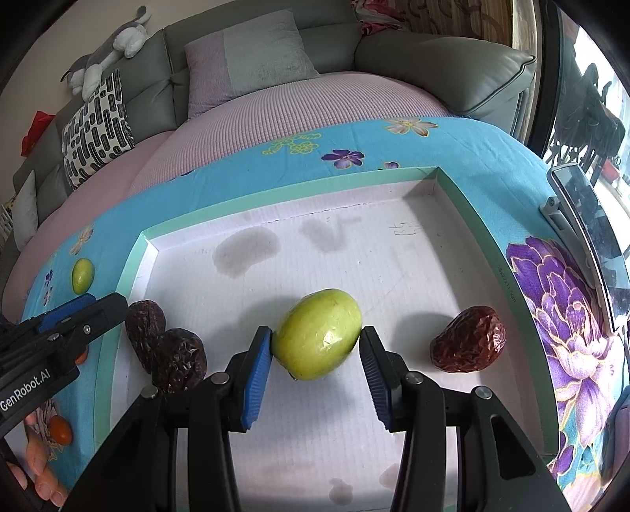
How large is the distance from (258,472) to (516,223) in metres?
0.27

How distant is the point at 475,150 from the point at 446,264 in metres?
0.20

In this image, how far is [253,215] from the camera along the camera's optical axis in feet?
0.65

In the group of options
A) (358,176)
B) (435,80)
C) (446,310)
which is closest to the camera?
(446,310)

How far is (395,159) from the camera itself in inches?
9.09

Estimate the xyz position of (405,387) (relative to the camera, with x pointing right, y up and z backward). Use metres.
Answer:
(0.031, -0.039, -0.070)

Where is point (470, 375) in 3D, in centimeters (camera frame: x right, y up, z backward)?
(9.0, -6.0, -10.7)

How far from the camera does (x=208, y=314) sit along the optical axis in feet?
0.53

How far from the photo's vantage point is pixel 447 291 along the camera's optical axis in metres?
0.14

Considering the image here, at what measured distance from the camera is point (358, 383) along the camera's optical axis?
120 mm

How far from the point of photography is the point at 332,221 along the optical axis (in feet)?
0.62

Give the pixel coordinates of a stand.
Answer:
(569, 235)

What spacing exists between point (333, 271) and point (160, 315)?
5.19 inches

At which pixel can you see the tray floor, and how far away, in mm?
(394, 268), 156 mm

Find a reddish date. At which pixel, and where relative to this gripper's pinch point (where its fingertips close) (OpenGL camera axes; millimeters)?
[469,343], offset (73, 2, 34)

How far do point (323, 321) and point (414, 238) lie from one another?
0.346 feet

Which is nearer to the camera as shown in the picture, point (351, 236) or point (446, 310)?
point (446, 310)

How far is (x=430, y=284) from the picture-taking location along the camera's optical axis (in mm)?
144

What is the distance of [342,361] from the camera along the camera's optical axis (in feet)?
0.36

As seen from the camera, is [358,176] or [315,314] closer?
[315,314]

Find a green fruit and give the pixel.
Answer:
(319, 335)
